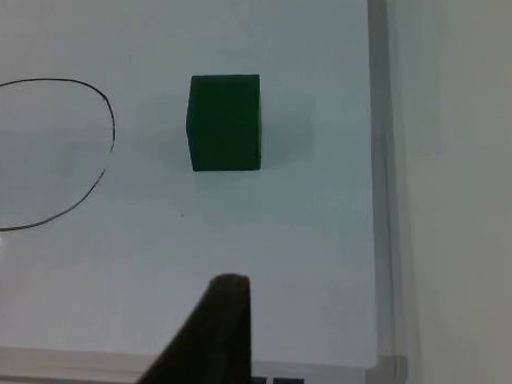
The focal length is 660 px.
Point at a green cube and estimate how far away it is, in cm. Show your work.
Position in the image: (222, 123)
Endpoints: (223, 75), (223, 170)
Size in pixels = 170 - 75 = 95 px
Physical size ≈ 6.7 cm
Depth = focal length * physical size / size in pixels = 660 * 6.7 / 95 = 46.5 cm
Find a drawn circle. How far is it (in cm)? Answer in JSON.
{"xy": [23, 150], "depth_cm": 49.2}
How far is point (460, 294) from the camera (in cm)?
40.4
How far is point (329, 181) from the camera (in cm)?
46.1
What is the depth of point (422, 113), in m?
0.505
